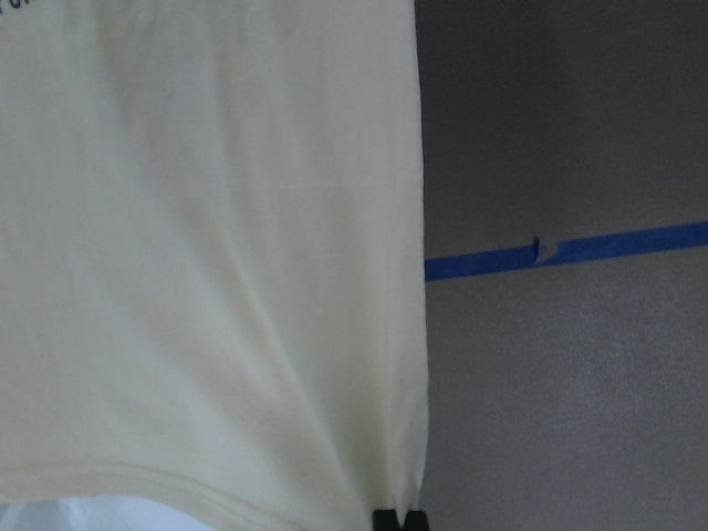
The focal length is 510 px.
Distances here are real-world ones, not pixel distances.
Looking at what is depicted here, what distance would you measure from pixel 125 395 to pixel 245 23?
18.8 cm

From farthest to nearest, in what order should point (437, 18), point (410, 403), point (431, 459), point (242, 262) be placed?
point (431, 459) → point (242, 262) → point (437, 18) → point (410, 403)

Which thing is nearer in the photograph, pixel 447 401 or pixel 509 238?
pixel 509 238

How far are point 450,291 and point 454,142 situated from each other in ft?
0.218

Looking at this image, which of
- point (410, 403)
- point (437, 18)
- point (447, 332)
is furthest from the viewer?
point (447, 332)

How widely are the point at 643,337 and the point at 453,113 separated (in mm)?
130

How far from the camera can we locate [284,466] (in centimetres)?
20.6

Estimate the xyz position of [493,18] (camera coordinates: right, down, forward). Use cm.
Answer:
(5.2, -9.3, 19.2)

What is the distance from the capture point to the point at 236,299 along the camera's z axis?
220 mm

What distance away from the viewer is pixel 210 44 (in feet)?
0.683

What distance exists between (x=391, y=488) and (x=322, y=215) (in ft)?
0.344

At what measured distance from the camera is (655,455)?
24.3cm

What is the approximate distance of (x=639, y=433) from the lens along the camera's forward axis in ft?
0.788

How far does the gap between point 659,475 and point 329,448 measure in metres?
0.173

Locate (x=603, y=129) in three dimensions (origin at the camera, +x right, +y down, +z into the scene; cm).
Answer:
(9.7, -5.2, 20.0)

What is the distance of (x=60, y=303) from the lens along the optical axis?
25.6 centimetres

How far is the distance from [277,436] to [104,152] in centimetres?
14.6

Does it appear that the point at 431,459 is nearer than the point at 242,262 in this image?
No

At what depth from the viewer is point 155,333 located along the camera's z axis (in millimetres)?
244

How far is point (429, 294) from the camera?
234 millimetres

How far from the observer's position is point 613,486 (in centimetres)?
25.1

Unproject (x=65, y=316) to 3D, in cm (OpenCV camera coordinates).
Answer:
(-14.6, 2.7, 25.8)

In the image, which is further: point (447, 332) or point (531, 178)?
point (447, 332)
